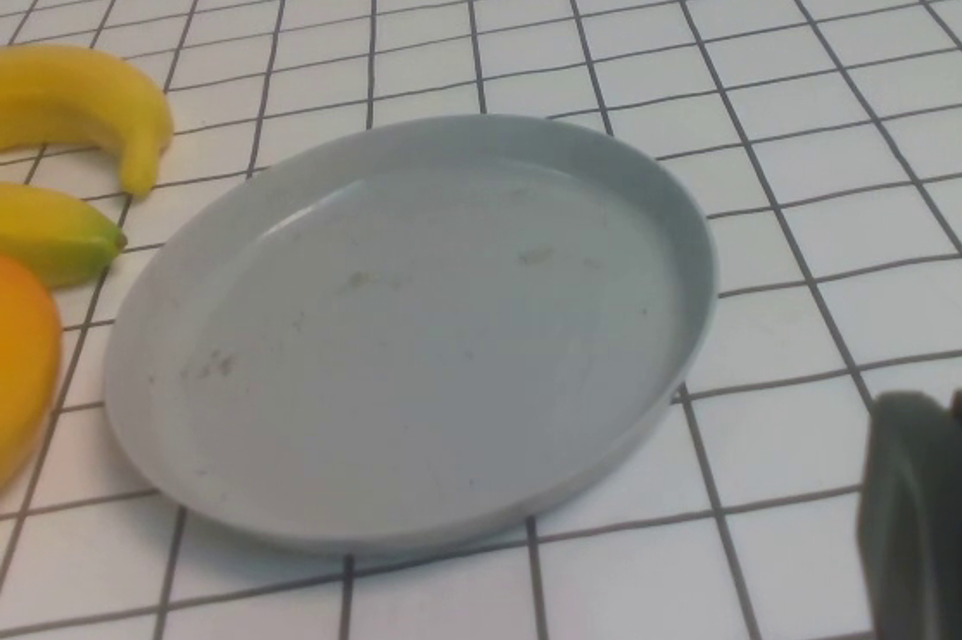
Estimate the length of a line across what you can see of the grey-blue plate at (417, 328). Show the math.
Physical span ≈ 18.8 cm
Edges: (123, 452), (705, 219)
Span in pixels = √((705 − 123)² + (452 − 219)²) = 627 px
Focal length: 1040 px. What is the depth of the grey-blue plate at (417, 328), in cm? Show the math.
Depth = focal length × physical span ÷ span in pixels = 1040 × 18.8 ÷ 627 = 31.2 cm
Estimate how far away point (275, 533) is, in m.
0.272
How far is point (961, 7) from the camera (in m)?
0.441
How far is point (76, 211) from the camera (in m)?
0.374
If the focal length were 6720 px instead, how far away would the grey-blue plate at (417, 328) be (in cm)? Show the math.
Depth = focal length × physical span ÷ span in pixels = 6720 × 18.8 ÷ 627 = 201.5 cm
